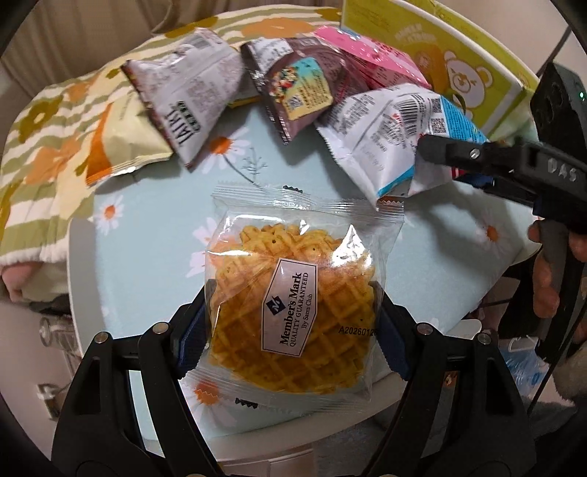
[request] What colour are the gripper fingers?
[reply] The gripper fingers are black.
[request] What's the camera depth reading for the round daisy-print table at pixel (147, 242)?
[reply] Roughly 15.7 centimetres from the viewpoint.
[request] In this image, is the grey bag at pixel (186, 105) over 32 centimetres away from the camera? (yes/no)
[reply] No
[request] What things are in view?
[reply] A clear packet of waffles, several shiny snack bags, a bear-print box, a flower-print table, patterned fabric and black gripper parts.
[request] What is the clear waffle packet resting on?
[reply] The flower-print table.
